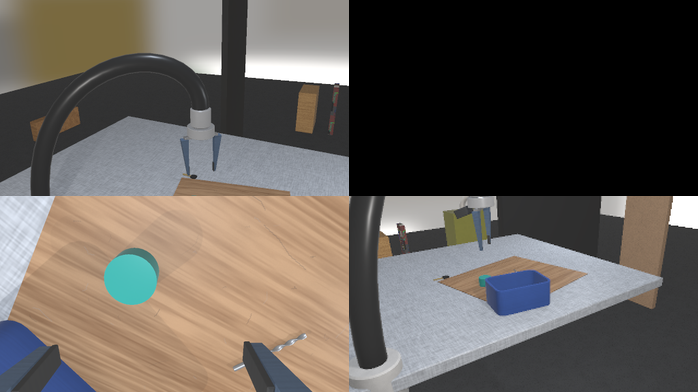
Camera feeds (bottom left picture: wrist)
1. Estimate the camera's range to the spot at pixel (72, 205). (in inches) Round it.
7in
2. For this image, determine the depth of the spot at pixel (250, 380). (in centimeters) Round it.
23cm
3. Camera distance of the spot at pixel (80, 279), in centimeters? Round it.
20cm
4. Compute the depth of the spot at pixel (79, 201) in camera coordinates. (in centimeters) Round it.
18cm
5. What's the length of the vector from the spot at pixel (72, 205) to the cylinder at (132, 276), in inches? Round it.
3in
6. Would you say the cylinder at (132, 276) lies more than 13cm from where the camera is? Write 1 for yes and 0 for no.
1
